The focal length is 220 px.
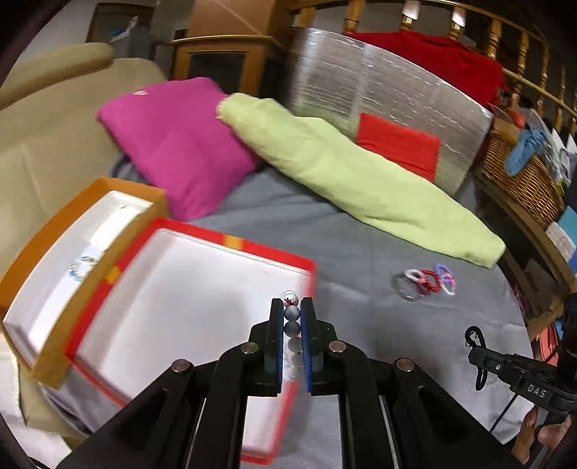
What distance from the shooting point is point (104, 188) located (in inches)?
13.02

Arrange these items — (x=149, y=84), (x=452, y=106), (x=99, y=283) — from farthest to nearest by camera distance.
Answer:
(x=452, y=106)
(x=149, y=84)
(x=99, y=283)

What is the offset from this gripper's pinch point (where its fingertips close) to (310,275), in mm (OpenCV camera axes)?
(32, 5, 171)

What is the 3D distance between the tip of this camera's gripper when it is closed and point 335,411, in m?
0.169

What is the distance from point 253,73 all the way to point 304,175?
0.562 metres

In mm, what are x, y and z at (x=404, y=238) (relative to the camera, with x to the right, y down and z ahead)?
(282, -21, 482)

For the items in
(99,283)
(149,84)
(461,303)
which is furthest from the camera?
(149,84)

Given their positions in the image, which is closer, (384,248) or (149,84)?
(384,248)

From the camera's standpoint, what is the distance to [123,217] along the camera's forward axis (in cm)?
32.2

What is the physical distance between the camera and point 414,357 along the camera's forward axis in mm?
255

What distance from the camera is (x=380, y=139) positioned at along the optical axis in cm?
82.2

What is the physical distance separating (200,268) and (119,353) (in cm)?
16.6

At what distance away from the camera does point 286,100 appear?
879 mm

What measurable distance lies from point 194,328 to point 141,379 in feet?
0.305

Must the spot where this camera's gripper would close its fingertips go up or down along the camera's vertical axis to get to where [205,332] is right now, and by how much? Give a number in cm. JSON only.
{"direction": "down", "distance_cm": 6.4}

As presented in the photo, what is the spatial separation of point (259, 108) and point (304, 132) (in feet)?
0.365

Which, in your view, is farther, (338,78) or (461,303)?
(338,78)

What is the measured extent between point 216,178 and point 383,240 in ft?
1.228

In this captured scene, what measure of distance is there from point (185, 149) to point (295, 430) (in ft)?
1.524

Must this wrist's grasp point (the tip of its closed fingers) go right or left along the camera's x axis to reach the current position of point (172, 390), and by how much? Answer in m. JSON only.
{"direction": "left", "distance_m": 0.035}

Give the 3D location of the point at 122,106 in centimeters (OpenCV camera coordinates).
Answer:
(-35.3, -29.9, 29.8)

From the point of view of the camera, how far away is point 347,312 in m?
0.298

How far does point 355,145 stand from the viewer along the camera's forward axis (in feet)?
2.064

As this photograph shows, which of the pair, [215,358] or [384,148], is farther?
[384,148]

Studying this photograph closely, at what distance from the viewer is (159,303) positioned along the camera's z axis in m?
0.243

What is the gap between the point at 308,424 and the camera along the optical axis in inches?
6.97

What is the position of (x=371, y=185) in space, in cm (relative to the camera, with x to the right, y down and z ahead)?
(18.5, -13.4, 44.8)
